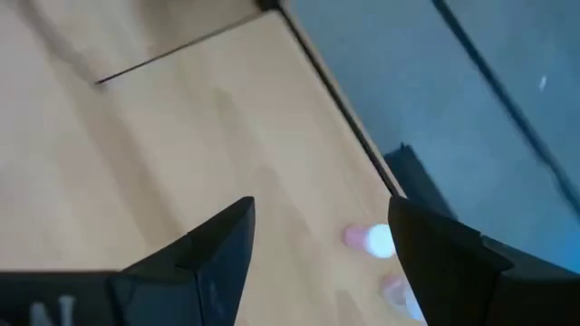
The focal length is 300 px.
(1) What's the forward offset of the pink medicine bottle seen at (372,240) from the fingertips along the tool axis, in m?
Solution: 0.102 m
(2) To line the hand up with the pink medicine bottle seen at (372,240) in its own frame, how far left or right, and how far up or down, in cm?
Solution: 5.5 cm right, 8.6 cm down
